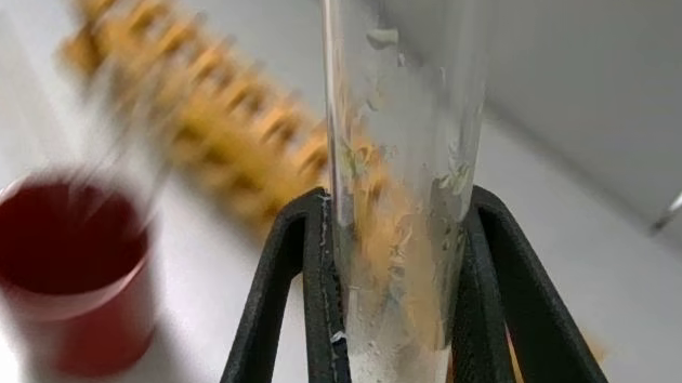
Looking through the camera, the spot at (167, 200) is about 45.5 centimetres away.
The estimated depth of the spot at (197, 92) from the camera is 40.0 centimetres.
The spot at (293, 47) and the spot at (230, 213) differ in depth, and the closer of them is the spot at (230, 213).
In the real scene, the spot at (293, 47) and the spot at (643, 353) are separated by 34.5 centimetres, point to point.
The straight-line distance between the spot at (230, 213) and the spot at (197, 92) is 8.9 centimetres.
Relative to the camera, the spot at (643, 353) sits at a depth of 43.3 centimetres.
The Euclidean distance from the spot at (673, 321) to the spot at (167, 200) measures 33.7 centimetres.
